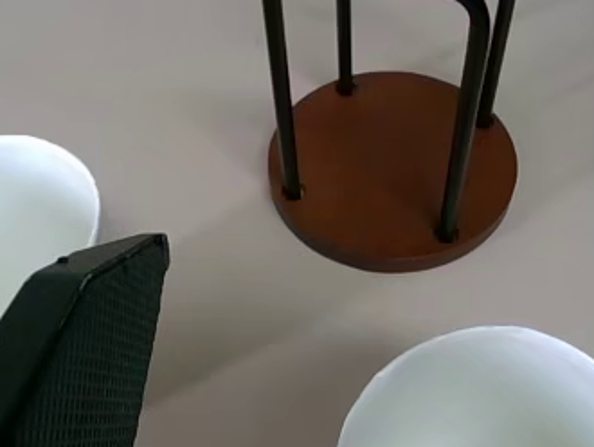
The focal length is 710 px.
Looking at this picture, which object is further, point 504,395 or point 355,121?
point 355,121

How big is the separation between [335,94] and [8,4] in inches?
7.83

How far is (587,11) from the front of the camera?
1.172 ft

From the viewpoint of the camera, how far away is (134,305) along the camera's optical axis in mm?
92

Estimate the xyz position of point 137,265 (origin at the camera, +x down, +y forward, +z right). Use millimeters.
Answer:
(5, 92, -20)

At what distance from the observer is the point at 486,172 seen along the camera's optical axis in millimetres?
289

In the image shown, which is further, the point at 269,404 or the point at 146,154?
the point at 146,154

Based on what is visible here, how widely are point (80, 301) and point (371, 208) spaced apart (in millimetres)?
216

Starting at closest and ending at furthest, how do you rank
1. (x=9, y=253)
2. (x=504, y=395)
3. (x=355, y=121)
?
(x=504, y=395)
(x=9, y=253)
(x=355, y=121)

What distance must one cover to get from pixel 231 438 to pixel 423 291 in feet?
0.295

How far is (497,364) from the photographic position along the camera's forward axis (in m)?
0.173

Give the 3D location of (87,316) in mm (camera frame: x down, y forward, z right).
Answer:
(10, 76, -22)

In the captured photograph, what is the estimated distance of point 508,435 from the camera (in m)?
0.191

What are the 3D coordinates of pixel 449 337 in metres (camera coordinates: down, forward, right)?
(0.027, 0.170, 0.037)

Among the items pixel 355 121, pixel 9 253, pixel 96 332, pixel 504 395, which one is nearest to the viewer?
pixel 96 332

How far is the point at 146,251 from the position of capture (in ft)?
0.317

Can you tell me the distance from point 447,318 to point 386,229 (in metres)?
0.041

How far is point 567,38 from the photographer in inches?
13.64

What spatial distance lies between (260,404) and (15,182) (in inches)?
4.34

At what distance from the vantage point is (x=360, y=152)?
11.81 inches

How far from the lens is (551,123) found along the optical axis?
1.034ft

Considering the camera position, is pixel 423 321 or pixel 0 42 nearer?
pixel 423 321

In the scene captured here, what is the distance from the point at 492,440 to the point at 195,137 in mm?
189
